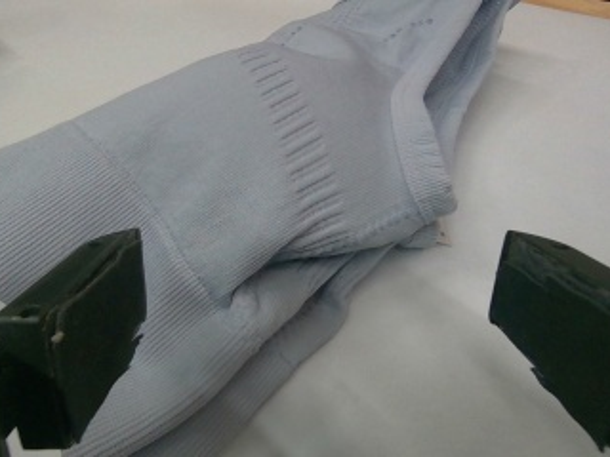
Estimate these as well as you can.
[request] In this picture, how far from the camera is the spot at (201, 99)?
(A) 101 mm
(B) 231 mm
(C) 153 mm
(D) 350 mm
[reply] (C) 153 mm
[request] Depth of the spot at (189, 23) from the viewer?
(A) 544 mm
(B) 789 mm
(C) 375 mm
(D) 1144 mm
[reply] (C) 375 mm
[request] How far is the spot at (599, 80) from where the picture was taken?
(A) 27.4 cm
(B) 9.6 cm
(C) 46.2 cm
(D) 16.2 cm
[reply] (A) 27.4 cm
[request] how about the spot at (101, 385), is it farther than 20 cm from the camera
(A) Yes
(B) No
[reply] (B) No
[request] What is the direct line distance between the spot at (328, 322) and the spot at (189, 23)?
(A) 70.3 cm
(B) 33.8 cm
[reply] (B) 33.8 cm
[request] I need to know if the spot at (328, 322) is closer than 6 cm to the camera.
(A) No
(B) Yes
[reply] (A) No
